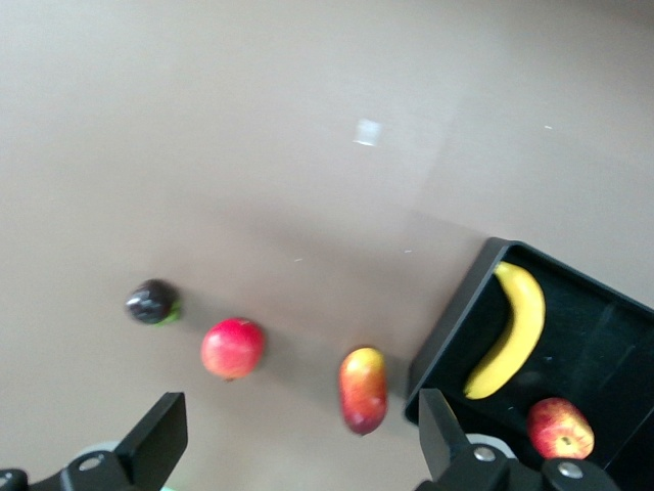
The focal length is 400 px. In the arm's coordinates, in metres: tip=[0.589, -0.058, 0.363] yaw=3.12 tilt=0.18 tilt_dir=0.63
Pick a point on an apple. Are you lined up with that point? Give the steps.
Apple: pixel (561, 428)
Going straight down, the gripper lands at: (362, 242)
Gap right in the image ≈ 0.243 m
Gap up in the image ≈ -0.214 m
Image right, in the arm's axes = (cos(yaw), sin(yaw)) = (cos(3.12), sin(3.12)) = (-1.000, 0.022)
Image up, in the arm's axes = (-sin(yaw), cos(yaw)) = (-0.022, -1.000)
Move = gap right × image right + gap up × image up = 0.243 × (-1.000, 0.022) + (-0.214) × (-0.022, -1.000) = (-0.238, 0.219) m
New position = tip + move = (0.589, -0.058) + (-0.238, 0.219) = (0.351, 0.161) m
Length of the move = √((-0.238)² + 0.219²) = 0.323 m
Lined up (within 0.02 m)? 0.323 ≥ 0.02, so no
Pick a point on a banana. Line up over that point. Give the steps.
Banana: pixel (511, 331)
Going straight down, the gripper lands at: (362, 242)
Gap right in the image ≈ 0.185 m
Gap up in the image ≈ -0.104 m
Image right, in the arm's axes = (cos(yaw), sin(yaw)) = (cos(3.12), sin(3.12)) = (-1.000, 0.022)
Image up, in the arm's axes = (-sin(yaw), cos(yaw)) = (-0.022, -1.000)
Move = gap right × image right + gap up × image up = 0.185 × (-1.000, 0.022) + (-0.104) × (-0.022, -1.000) = (-0.183, 0.108) m
New position = tip + move = (0.589, -0.058) + (-0.183, 0.108) = (0.406, 0.050) m
Length of the move = √((-0.183)² + 0.108²) = 0.212 m
Lined up already (within 0.02 m)? 0.212 ≥ 0.02, so no
